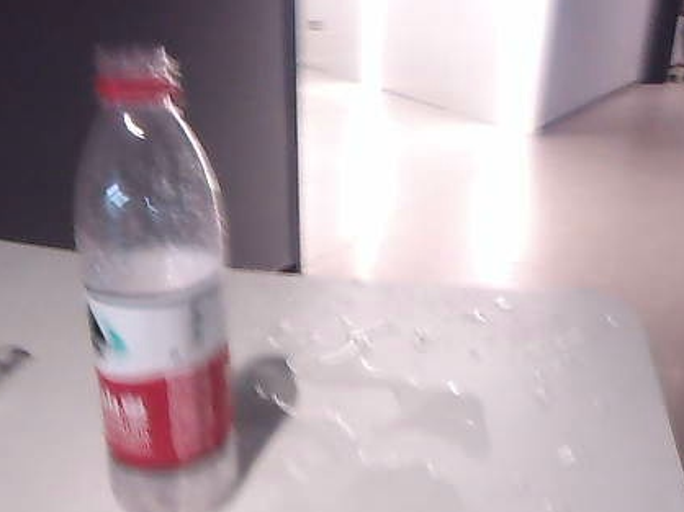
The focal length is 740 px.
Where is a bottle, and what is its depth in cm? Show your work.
Pixel: (148, 206)
Edge pixels: (143, 50), (158, 470)
Size in pixels = sqrt((158 - 143)^2 + (470 - 50)^2) = 420 px
Actual size ≈ 19.0 cm
Depth = focal length * actual size / size in pixels = 740 * 19.0 / 420 = 33.5 cm
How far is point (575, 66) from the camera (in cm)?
523.6
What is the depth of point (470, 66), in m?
5.113
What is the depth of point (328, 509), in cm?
38.7
